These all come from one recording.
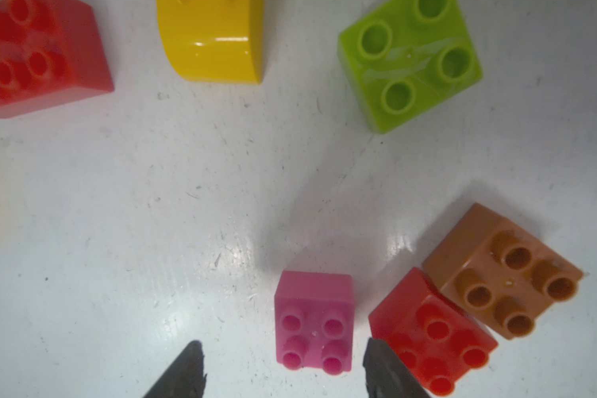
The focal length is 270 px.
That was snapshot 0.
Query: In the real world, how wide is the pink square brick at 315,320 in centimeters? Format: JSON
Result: {"estimate_cm": 3.0}
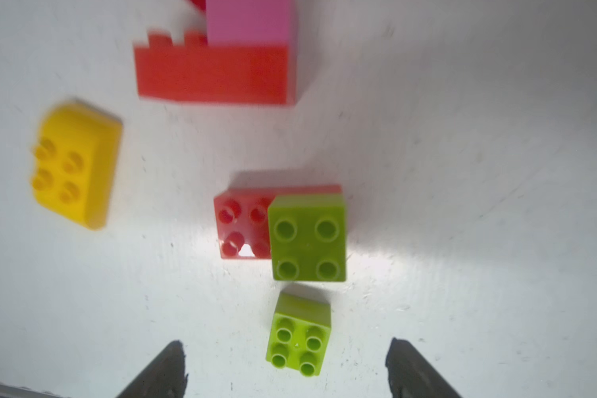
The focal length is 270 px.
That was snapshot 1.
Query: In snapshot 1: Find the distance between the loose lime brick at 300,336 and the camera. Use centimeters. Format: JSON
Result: {"estimate_cm": 14.4}
